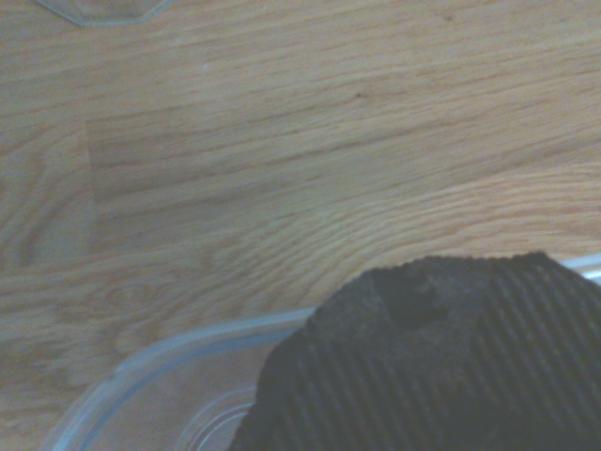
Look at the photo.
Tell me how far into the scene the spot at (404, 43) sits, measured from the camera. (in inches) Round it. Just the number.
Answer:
7
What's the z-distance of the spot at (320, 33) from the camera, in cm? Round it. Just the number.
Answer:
19
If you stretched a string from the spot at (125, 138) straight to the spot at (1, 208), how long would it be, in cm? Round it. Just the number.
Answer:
4
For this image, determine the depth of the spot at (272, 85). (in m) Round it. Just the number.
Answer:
0.19
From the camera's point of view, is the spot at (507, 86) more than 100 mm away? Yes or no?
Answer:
yes
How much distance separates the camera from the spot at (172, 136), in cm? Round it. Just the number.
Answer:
18
